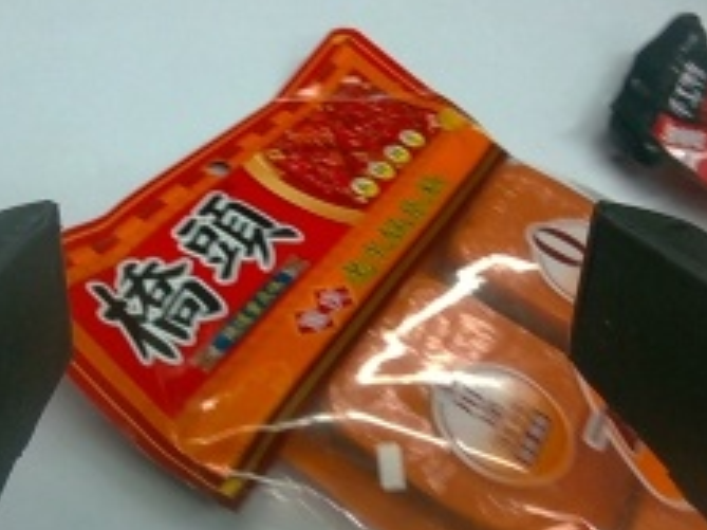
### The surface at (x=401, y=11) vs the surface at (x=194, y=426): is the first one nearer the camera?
No

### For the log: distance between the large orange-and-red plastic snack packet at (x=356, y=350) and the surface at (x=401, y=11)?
About 20.6 cm apart.

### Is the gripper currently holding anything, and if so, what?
The gripper does not appear to be holding anything, as its fingers are open.

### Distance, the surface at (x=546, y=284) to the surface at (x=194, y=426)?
Straight line: 11.1 cm.

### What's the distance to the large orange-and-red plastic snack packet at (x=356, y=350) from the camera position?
About 18.3 cm.

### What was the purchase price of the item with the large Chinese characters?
The photo cannot show that.

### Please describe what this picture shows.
A red and orange plastic food packet with large Chinese characters and orange blocks visible through its clear section lies on a pale surface between two dark gripper fingers, with part of a black and red package at the upper right.

